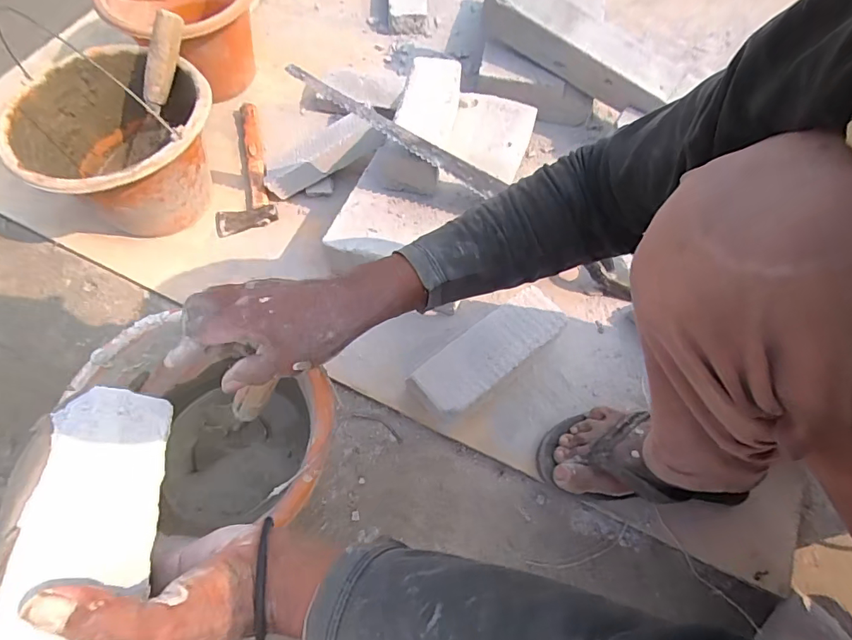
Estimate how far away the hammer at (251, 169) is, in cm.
77.7
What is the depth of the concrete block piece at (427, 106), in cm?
68.6
